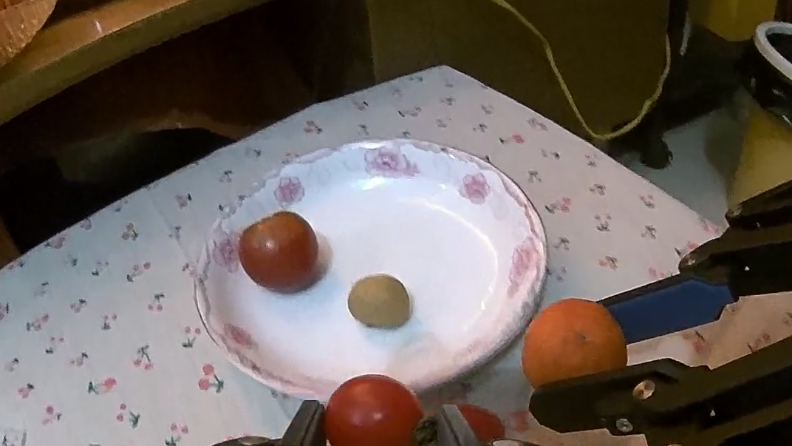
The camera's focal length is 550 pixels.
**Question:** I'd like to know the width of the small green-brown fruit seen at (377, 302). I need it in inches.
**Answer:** About 1.2 inches

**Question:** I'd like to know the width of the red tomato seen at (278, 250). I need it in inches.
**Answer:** About 1.7 inches

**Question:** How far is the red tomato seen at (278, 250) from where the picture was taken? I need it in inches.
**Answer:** About 10.7 inches

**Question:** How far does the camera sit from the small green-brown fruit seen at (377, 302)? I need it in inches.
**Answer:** About 10.3 inches

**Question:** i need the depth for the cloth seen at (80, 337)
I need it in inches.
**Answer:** About 11.7 inches

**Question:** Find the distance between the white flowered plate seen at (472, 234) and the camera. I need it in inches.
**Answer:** About 12.0 inches

